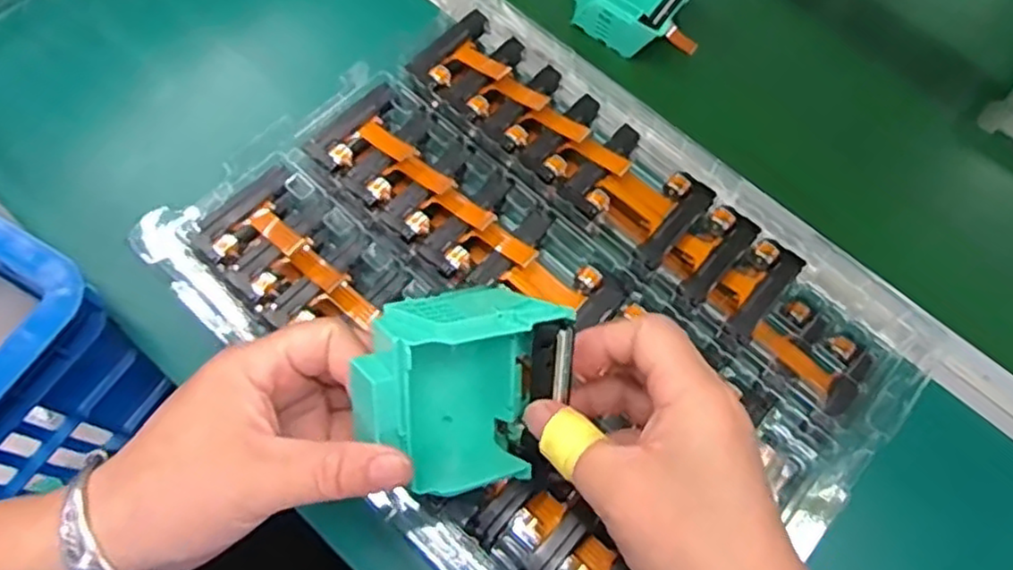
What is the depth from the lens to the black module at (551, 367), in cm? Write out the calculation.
Edge pixels: (553, 323), (548, 399)
Actual size parallel to the image plane ≈ 3.1 cm
Apparent size = √((553 − 548)² + (399 − 323)²) = 76 px
Focal length ≈ 680 px
Depth = focal length × actual size / apparent size = 680 × 3.1 / 76 = 27.7 cm
